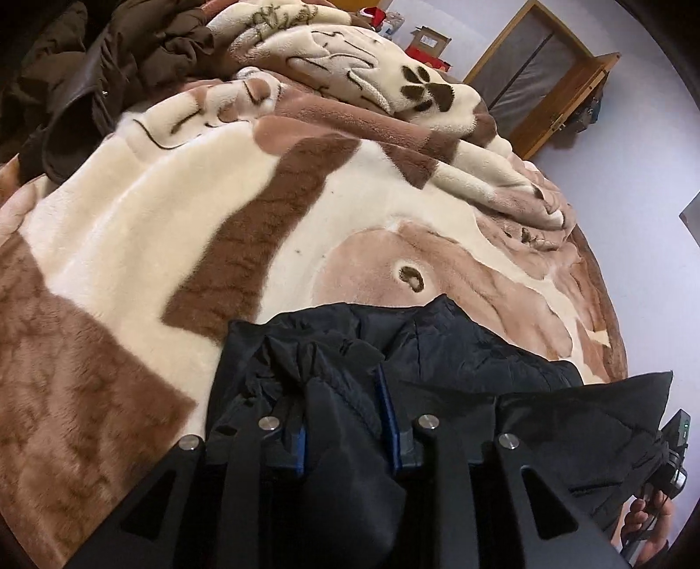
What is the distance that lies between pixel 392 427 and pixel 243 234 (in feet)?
0.658

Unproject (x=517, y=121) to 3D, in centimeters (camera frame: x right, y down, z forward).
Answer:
(184.7, -192.9, 195.9)

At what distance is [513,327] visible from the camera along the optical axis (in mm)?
304

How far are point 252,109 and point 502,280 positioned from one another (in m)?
0.436

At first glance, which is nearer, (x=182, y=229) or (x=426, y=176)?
(x=182, y=229)

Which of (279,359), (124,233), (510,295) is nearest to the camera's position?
(279,359)

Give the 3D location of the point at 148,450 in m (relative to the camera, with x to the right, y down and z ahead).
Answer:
(-0.122, 0.093, 0.114)

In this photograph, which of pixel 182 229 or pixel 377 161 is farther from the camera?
pixel 377 161

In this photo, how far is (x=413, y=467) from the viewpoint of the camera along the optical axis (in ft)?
0.216

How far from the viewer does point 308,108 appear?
0.348m

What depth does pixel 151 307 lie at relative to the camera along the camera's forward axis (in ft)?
0.517

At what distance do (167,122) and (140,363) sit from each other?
0.265m

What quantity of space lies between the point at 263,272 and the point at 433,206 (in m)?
0.277

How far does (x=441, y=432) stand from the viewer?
0.236 feet

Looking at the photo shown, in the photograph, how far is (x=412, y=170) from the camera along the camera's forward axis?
1.190 ft

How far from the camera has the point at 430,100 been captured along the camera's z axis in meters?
0.378

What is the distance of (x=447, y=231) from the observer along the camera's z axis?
0.346 m
